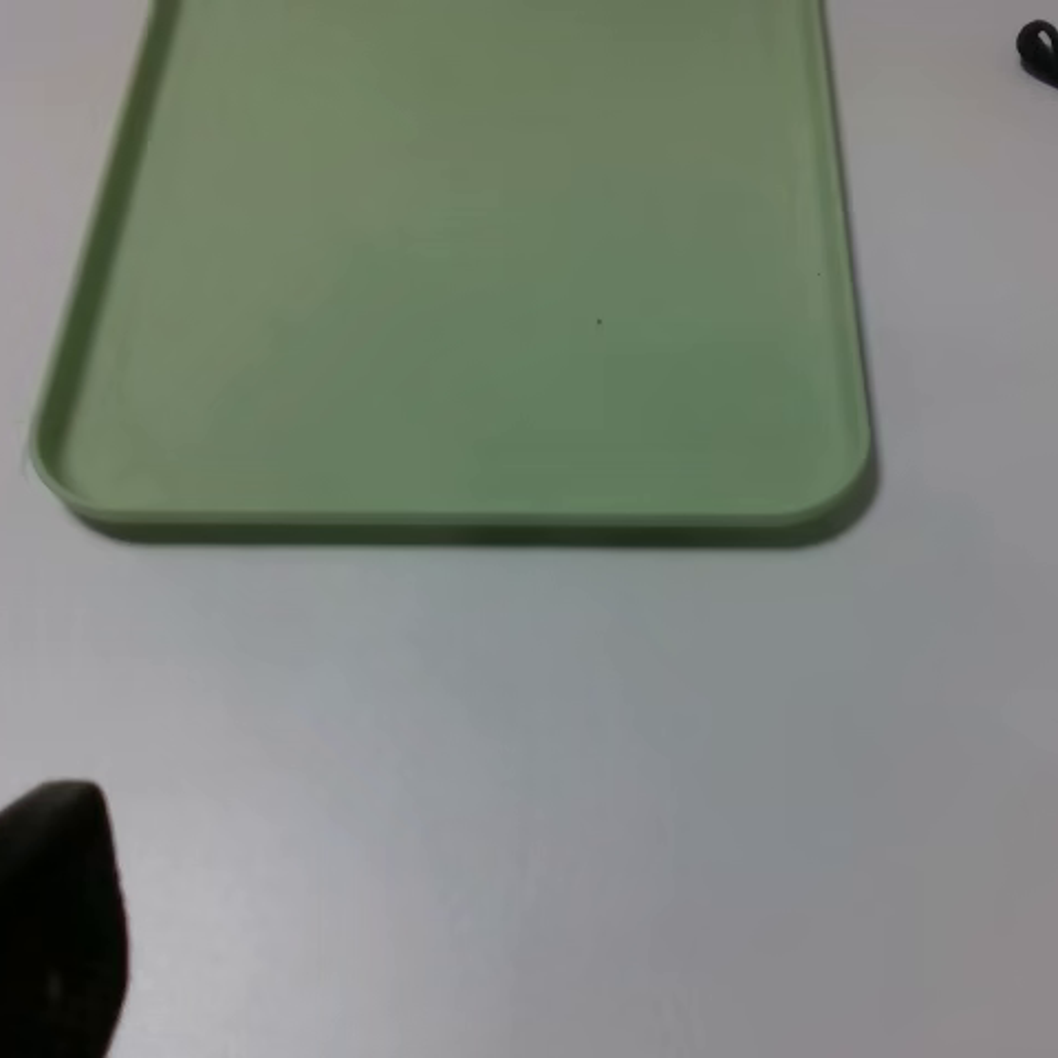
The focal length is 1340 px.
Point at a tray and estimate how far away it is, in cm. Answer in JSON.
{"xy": [461, 267], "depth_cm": 46.0}
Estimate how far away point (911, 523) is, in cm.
40.2
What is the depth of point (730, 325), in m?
0.44
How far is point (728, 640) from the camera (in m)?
0.39
